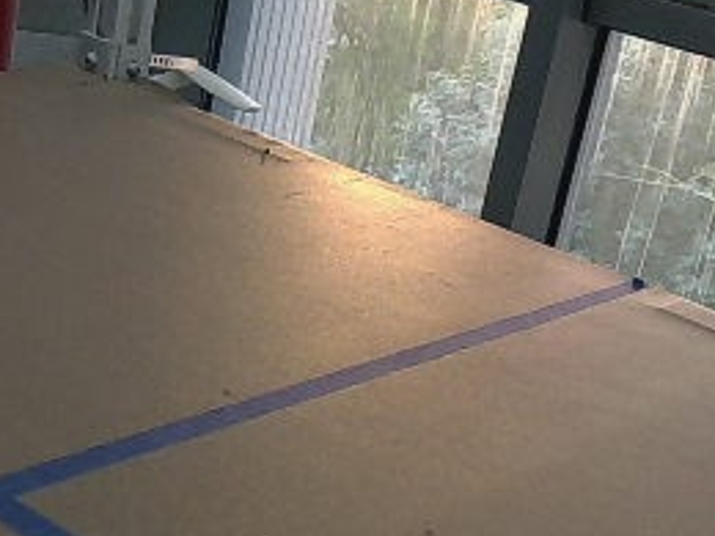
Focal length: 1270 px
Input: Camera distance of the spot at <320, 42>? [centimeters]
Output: 259.9
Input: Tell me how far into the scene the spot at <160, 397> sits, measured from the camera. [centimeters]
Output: 41.5
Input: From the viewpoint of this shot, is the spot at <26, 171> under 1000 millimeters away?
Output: yes
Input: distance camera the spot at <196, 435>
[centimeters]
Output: 39.4
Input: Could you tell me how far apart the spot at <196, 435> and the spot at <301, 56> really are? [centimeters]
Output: 229.5
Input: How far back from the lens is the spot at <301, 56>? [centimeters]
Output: 263.7
